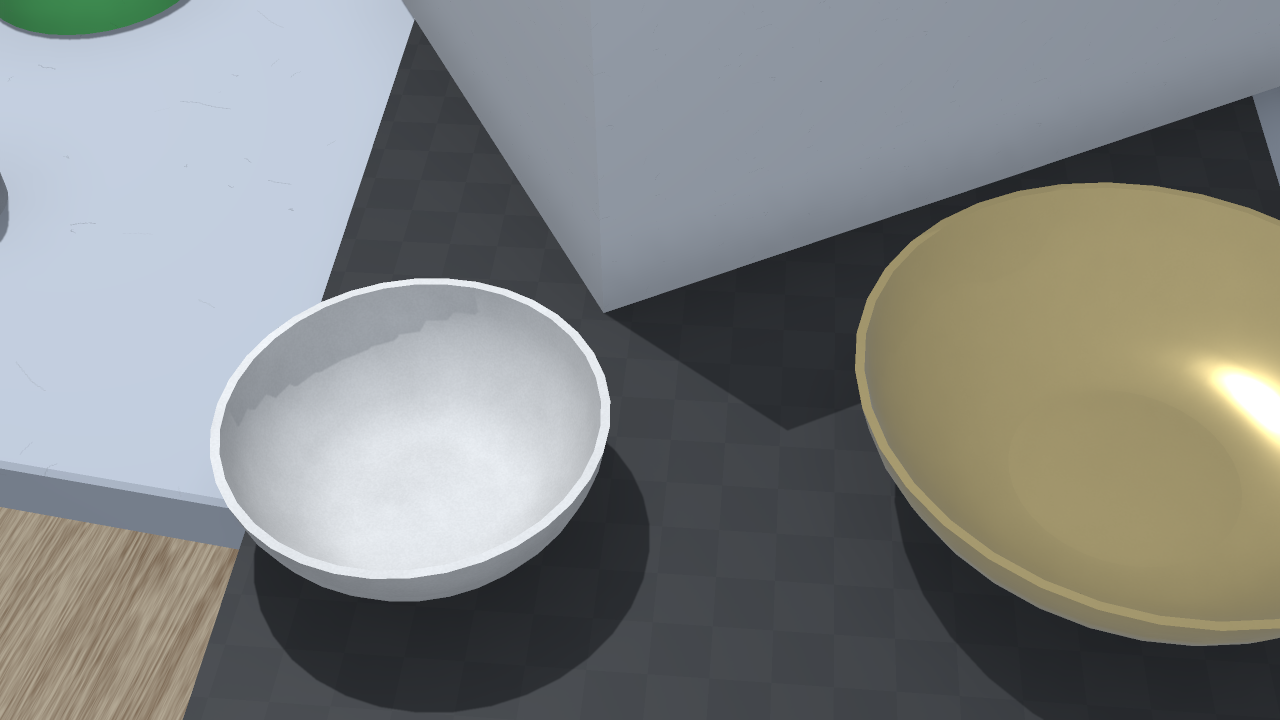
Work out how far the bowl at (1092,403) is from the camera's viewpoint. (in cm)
I'd say 54.3 cm.

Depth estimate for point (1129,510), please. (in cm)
Close to 51.0 cm.

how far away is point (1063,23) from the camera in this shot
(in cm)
58.6 cm, roughly.

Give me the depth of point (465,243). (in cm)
Estimated at 61.1 cm.

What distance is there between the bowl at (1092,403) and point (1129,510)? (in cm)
Roughly 4.8 cm in a straight line.

